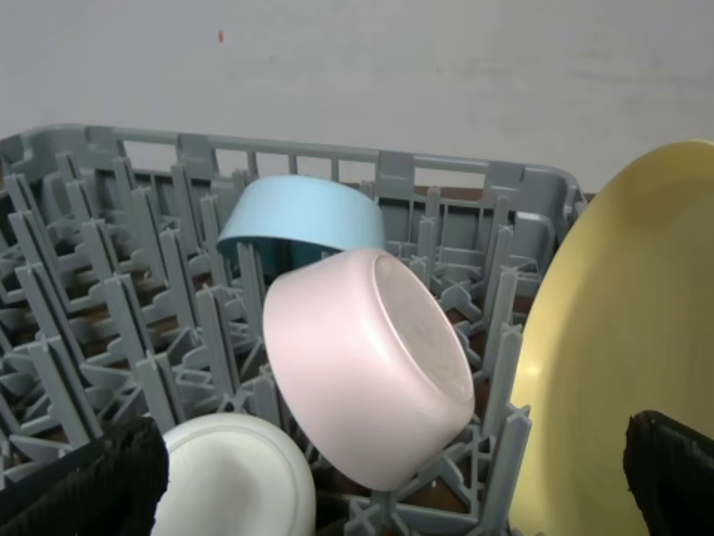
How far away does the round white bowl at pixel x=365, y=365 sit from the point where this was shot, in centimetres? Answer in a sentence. The depth of the round white bowl at pixel x=365, y=365 is 17.6 centimeters.
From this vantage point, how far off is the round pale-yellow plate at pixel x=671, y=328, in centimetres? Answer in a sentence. Seen from the camera, the round pale-yellow plate at pixel x=671, y=328 lies at a depth of 19.4 centimeters.
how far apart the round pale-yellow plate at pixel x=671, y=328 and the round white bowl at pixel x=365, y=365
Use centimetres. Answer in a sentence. The distance from the round pale-yellow plate at pixel x=671, y=328 to the round white bowl at pixel x=365, y=365 is 13.1 centimeters.
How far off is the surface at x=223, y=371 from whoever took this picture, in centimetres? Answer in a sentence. The distance between the lens and the surface at x=223, y=371 is 25.8 centimeters.
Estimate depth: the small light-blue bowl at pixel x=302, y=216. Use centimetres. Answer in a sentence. Seen from the camera, the small light-blue bowl at pixel x=302, y=216 lies at a depth of 26.2 centimeters.
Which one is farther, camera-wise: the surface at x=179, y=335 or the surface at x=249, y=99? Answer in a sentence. In this photo, of the surface at x=179, y=335 and the surface at x=249, y=99, the more distant one is the surface at x=249, y=99.
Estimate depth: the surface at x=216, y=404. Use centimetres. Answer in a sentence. Relative to the camera, the surface at x=216, y=404 sits at a depth of 28.3 centimeters.
